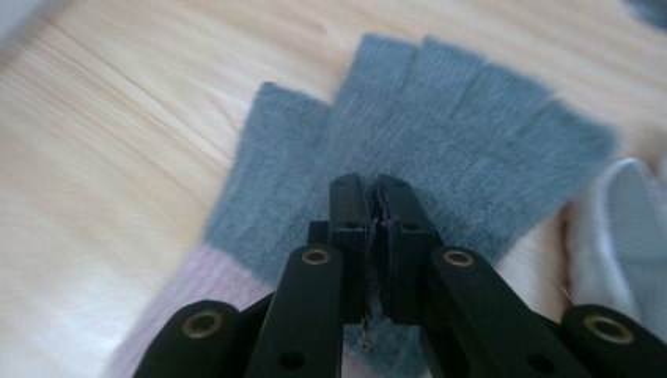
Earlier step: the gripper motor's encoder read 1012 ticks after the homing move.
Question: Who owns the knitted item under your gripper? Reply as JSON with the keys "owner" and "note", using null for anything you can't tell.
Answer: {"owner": null, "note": "I can't tell from the photo who owns it."}

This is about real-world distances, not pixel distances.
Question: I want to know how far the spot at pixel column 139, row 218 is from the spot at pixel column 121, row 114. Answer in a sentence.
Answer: A straight line from the spot at pixel column 139, row 218 to the spot at pixel column 121, row 114 would be 5.0 cm long.

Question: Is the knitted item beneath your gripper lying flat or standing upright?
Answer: It is lying flat.

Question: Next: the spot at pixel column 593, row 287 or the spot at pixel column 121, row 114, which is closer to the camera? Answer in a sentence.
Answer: The spot at pixel column 593, row 287 and the spot at pixel column 121, row 114 differ in depth, and the closer of them is the spot at pixel column 593, row 287.

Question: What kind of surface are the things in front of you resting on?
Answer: They are resting on a light-coloured surface with a wood grain.

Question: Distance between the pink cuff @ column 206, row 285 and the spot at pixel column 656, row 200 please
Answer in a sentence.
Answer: The distance from the pink cuff @ column 206, row 285 to the spot at pixel column 656, row 200 is 15.7 cm.

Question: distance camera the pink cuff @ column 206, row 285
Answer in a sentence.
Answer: In camera coordinates, the pink cuff @ column 206, row 285 has a depth of 12.3 cm.

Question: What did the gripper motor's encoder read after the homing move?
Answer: It read 1012 ticks.

